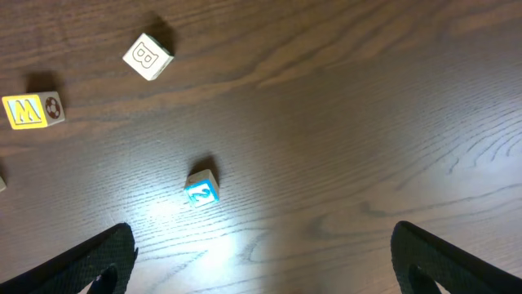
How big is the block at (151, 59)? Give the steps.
Physical span ≈ 3.2 cm
Edges: (133, 44), (162, 69)
Span in pixels = √((162 − 133)² + (69 − 44)²) = 38 px
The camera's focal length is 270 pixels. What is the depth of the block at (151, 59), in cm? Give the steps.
Distance from the camera = focal length × physical span ÷ span in pixels = 270 × 3.2 ÷ 38 = 22.7 cm
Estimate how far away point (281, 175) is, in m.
0.322
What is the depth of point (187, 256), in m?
0.336
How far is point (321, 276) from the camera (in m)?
0.376
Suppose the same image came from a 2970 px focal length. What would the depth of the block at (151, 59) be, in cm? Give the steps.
Distance from the camera = focal length × physical span ÷ span in pixels = 2970 × 3.2 ÷ 38 = 250.1 cm
